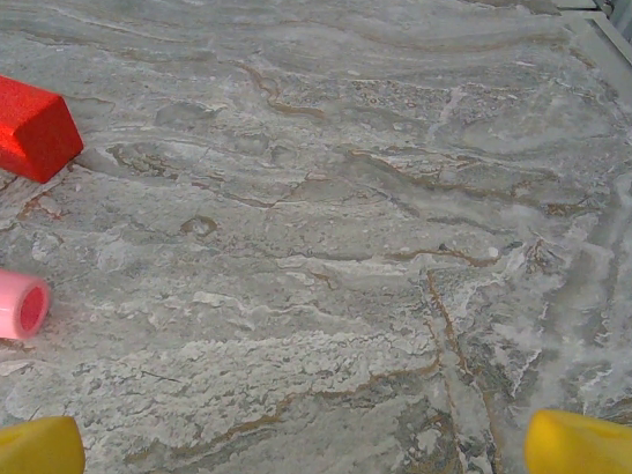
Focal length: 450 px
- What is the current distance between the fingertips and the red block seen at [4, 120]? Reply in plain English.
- 178 millimetres.
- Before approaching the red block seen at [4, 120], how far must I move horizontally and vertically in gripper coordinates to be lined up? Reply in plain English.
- It's 122 millimetres left and 47 millimetres up in the gripper's frame.
